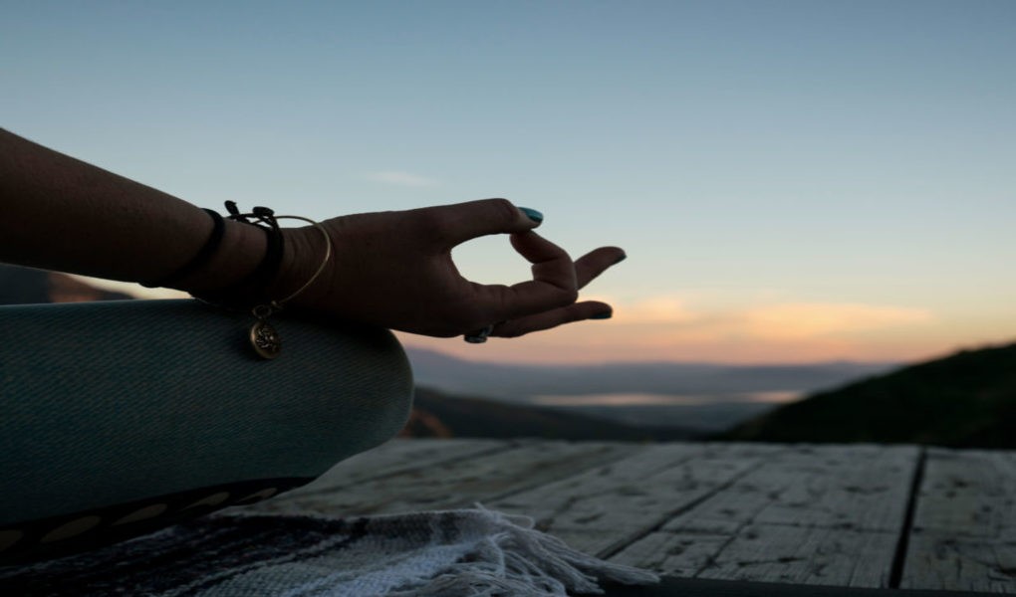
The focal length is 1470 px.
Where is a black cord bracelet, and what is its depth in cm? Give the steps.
Pixel: (263, 268)
Edge pixels: (240, 305), (268, 208)
Apparent span = sqrt((268 - 240)**2 + (305 - 208)**2) = 101 px
True span ~ 5.3 cm
Distance from the camera = focal length * true span / apparent span = 1470 * 5.3 / 101 = 77.1 cm
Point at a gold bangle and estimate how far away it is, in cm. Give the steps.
Pixel: (264, 310)
Edge pixels: (257, 354), (320, 225)
Apparent span = sqrt((320 - 257)**2 + (354 - 225)**2) = 144 px
True span ~ 7.6 cm
Distance from the camera = focal length * true span / apparent span = 1470 * 7.6 / 144 = 77.6 cm
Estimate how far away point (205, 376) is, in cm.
75.5
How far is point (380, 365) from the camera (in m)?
0.82
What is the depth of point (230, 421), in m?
0.77
